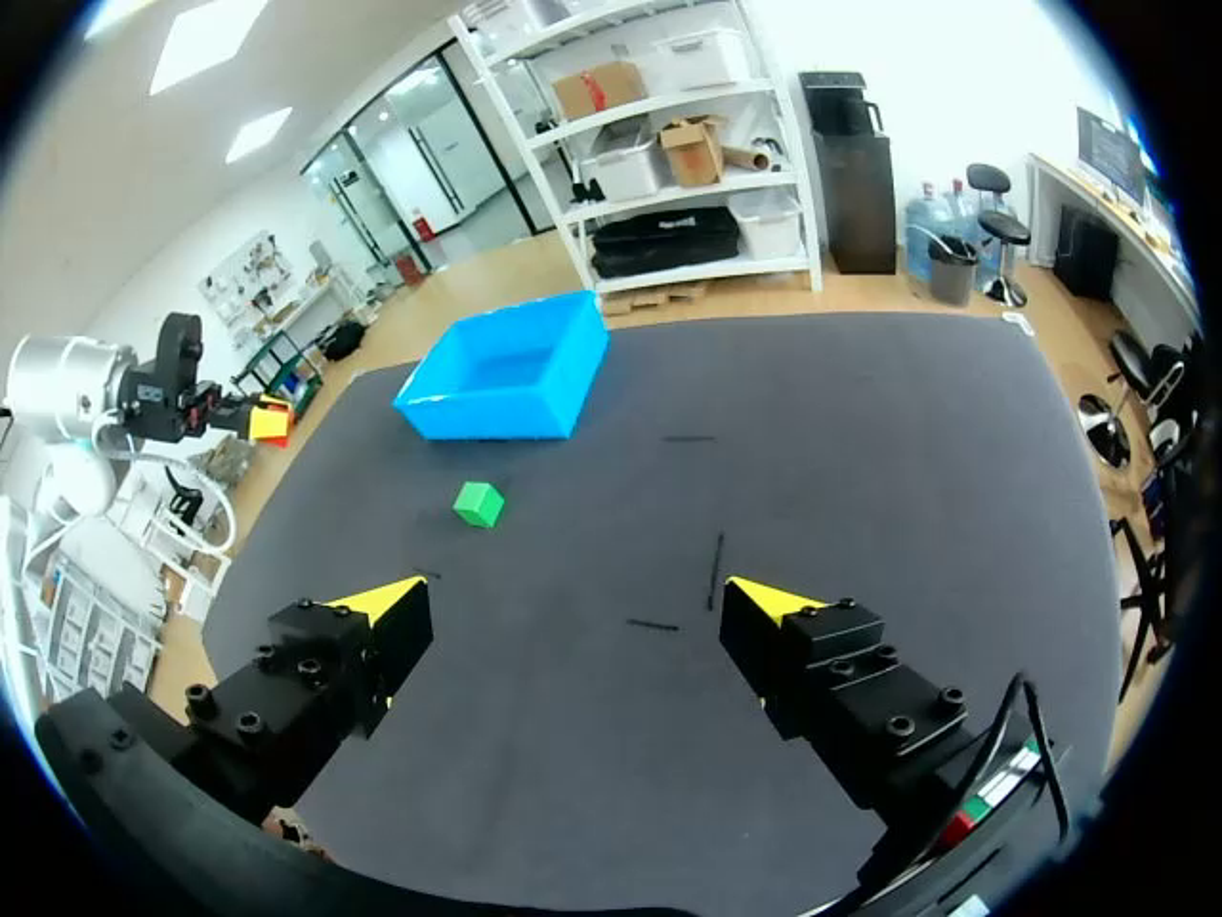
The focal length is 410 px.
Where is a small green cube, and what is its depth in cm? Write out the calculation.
Pixel: (482, 501)
Opposite edges: (459, 493), (500, 514)
Span in the image = √((500 − 459)² + (514 − 493)²) = 46 px
True span ≈ 4.3 cm
Depth = focal length × true span ÷ span in the image = 410 × 4.3 ÷ 46 = 38.3 cm
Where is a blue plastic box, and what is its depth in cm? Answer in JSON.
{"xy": [506, 373], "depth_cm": 52.8}
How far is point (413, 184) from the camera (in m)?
3.356
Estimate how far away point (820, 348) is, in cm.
35.4
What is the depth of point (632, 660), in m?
0.241
